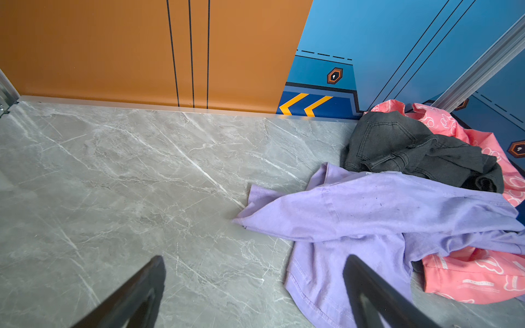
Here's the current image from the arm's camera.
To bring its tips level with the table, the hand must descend 7.9 in.
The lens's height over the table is 11.9 in.
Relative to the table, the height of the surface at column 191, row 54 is 4.3 in.
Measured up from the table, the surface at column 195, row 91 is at 1.0 in.
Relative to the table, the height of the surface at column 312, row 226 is 1.0 in.
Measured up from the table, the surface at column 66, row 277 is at 0.0 in.
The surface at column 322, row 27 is 8.0 in above the table.
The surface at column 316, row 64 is 5.1 in above the table.
